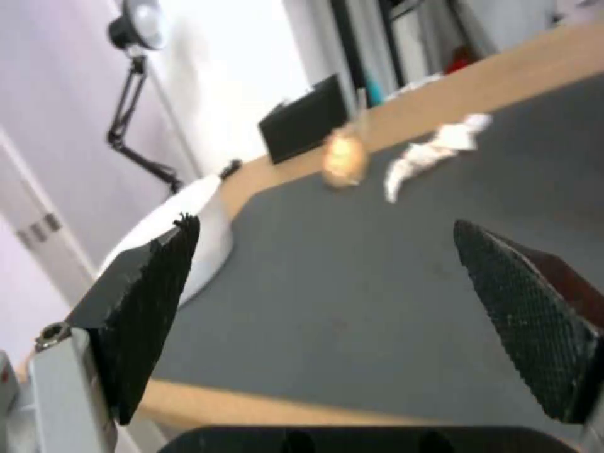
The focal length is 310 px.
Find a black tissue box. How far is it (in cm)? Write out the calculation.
Position in the image: (294, 128)
Edges: (266, 143), (343, 100)
Size in pixels = √((343 - 266)² + (143 - 100)²) = 88 px
Physical size ≈ 21.4 cm
Depth = focal length × physical size / size in pixels = 310 × 21.4 / 88 = 75.4 cm
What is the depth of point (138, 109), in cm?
107.5
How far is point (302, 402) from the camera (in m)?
0.27
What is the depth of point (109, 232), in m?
1.08
